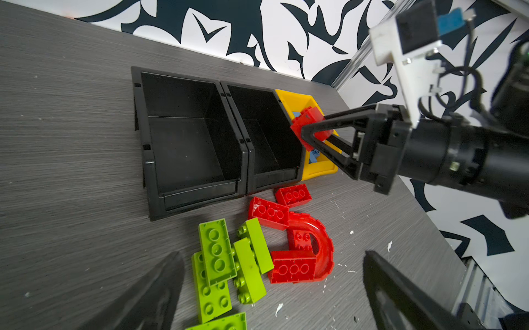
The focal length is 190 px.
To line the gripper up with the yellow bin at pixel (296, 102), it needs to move 6.9cm to the right.
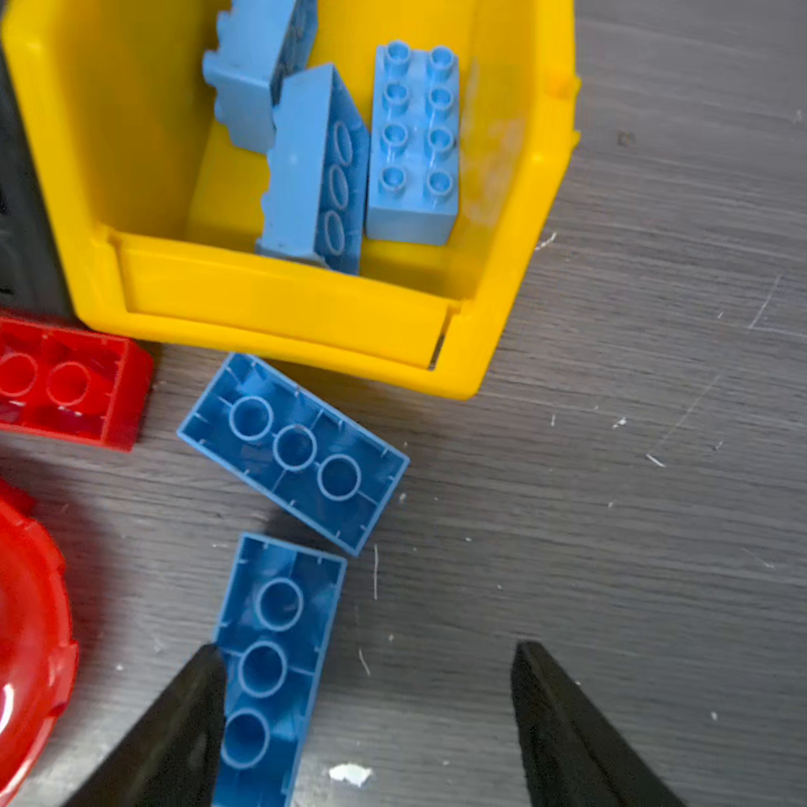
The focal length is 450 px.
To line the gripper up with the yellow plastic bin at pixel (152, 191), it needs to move 6.6cm to the left.
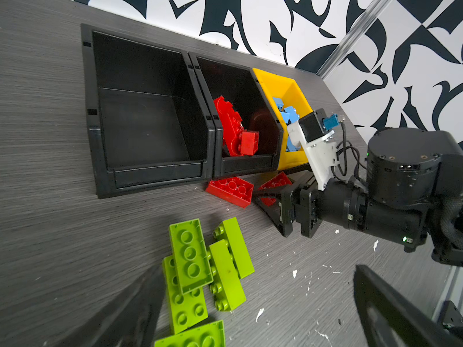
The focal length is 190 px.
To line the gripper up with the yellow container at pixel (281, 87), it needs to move 6.3cm to the right.
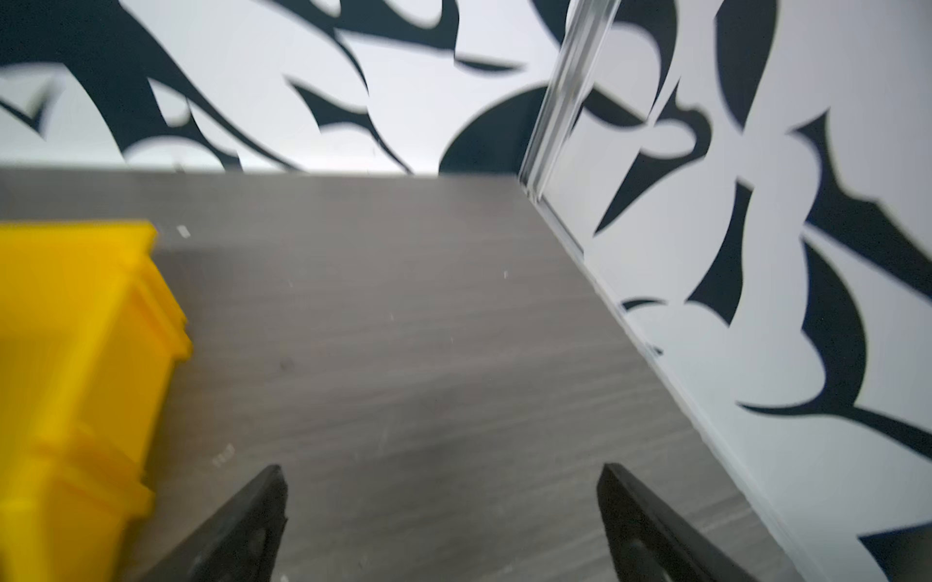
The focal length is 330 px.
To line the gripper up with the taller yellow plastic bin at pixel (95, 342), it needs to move 14.8cm to the left.
